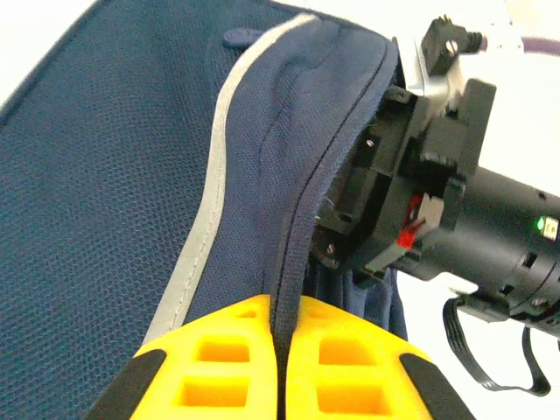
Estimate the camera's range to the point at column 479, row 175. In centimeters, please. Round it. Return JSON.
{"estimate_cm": 13}
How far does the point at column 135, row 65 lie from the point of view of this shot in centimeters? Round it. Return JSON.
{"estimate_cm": 18}
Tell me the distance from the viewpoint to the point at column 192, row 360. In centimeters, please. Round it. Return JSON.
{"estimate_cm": 6}
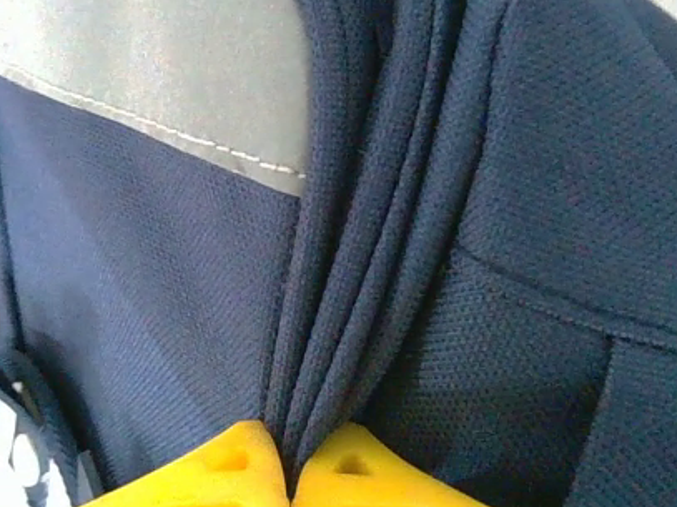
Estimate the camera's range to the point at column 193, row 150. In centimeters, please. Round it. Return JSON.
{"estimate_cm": 10}
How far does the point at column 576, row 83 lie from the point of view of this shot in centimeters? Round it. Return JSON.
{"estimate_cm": 8}
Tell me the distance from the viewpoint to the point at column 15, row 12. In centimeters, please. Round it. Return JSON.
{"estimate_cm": 13}
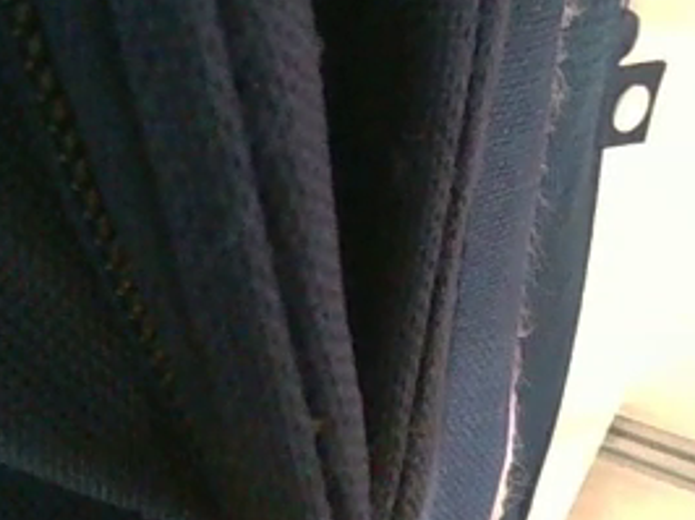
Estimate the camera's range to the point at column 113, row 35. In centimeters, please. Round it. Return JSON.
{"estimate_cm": 5}
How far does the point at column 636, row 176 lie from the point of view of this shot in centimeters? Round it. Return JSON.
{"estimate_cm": 72}
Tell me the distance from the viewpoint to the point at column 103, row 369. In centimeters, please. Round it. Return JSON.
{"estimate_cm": 7}
